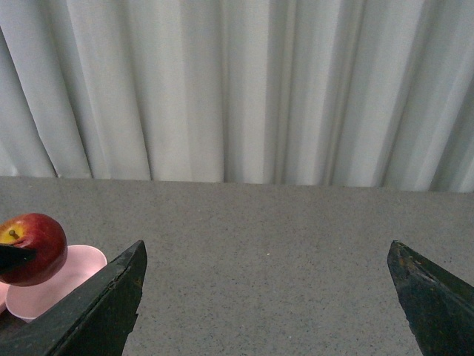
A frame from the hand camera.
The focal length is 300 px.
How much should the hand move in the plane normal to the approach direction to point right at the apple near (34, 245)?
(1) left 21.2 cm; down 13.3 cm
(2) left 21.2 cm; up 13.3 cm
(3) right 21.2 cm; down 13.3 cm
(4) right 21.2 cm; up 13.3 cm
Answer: 1
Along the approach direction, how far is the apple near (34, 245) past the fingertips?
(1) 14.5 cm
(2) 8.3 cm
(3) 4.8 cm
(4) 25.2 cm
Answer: 1
